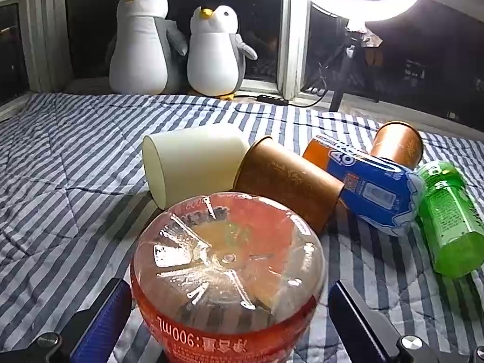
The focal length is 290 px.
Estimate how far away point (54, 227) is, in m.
0.261
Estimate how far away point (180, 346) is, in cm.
9.7
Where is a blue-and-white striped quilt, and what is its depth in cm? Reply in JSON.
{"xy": [13, 241], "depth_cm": 23.9}
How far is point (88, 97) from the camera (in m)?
0.585
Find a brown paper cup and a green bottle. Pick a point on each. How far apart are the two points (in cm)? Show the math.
Brown paper cup: at (275, 173), depth ≈ 24.1 cm
Green bottle: at (456, 234), depth ≈ 18.8 cm
Gap in the image plane ≈ 16.3 cm
Depth gap = 24.1 − 18.8 = 5.3 cm
Distance = √(gap in the image plane² + depth gap²) = √(16.3² + 5.3²) = 17.1 cm
